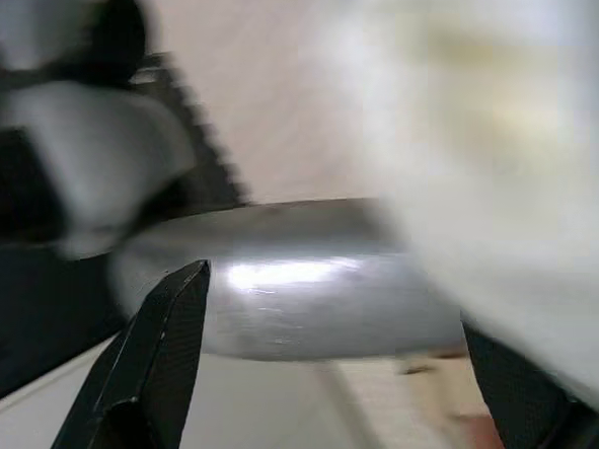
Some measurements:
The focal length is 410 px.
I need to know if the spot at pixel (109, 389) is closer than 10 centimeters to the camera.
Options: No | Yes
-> Yes
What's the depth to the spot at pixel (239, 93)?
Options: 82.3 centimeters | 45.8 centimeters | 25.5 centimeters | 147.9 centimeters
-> 82.3 centimeters
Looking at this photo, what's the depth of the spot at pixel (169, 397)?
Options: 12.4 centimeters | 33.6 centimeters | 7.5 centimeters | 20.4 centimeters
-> 7.5 centimeters
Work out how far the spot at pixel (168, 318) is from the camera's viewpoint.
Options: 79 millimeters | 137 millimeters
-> 79 millimeters
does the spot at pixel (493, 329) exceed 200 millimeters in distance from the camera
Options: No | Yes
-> No
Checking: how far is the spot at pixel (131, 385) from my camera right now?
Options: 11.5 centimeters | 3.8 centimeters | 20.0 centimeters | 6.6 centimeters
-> 6.6 centimeters
